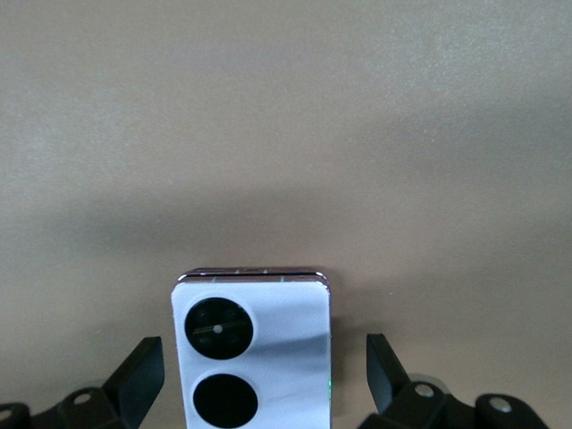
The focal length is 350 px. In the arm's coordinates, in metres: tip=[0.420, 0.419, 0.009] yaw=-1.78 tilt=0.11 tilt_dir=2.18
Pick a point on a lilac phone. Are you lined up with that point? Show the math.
Lilac phone: at (255, 308)
Going straight down, the gripper lands at: (265, 341)
Error right in the image ~ -0.002 m
Error up in the image ~ 0.021 m
Image right, in the arm's axes = (cos(yaw), sin(yaw)) = (cos(-1.78), sin(-1.78)) = (-0.208, -0.978)
Image up, in the arm's axes = (-sin(yaw), cos(yaw)) = (0.978, -0.208)
Move = error right * image right + error up * image up = -0.002 * (-0.208, -0.978) + 0.021 * (0.978, -0.208) = (0.021, -0.002) m
Goal = tip + move = (0.420, 0.419) + (0.021, -0.002) = (0.441, 0.417) m
Distance to move = sqrt(0.021**2 + (-0.002)**2) = 0.021 m
Lined up (within 0.02 m)? 0.021 >= 0.02, so no
